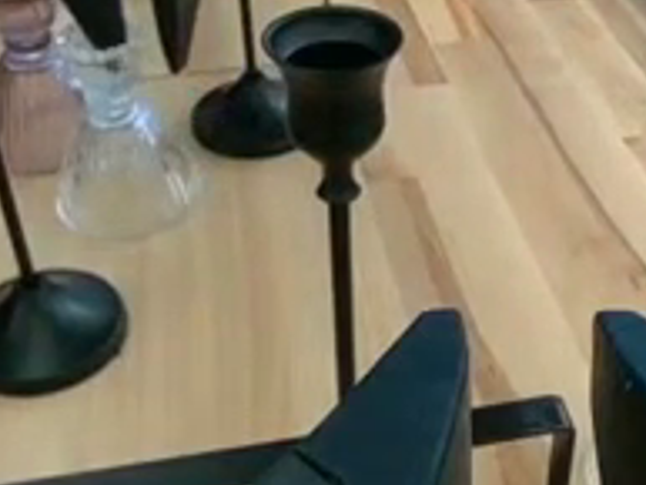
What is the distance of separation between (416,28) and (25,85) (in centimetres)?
31.0

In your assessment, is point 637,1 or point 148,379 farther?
point 637,1

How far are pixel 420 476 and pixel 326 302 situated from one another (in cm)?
41.4

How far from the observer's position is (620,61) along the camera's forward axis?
2.380ft

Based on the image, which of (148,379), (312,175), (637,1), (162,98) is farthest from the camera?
(637,1)

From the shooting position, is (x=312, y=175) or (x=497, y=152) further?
(x=497, y=152)

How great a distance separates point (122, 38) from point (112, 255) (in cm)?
10.0

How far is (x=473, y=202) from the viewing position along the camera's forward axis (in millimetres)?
611

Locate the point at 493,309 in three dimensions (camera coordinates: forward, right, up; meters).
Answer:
(0.543, 0.086, -0.033)

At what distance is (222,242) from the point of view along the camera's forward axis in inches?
20.45

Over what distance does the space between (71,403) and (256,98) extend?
20.5cm

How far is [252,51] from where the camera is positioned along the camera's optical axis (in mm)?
735

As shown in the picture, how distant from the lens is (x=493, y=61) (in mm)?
731

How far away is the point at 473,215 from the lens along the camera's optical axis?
60.2cm

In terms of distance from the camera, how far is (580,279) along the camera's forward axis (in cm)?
55.8

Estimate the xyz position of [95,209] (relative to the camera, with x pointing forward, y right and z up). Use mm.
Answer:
(544, -108, 17)

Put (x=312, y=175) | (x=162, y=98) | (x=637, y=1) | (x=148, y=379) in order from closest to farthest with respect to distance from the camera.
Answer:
(x=148, y=379), (x=312, y=175), (x=162, y=98), (x=637, y=1)

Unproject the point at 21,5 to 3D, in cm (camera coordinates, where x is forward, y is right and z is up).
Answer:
(53.9, -14.3, 11.4)

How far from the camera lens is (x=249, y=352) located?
0.464 metres

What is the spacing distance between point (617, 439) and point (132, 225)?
0.450 metres

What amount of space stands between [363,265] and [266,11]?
29.7 centimetres

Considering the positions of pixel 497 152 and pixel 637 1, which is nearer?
pixel 497 152

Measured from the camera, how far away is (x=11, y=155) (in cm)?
56.9
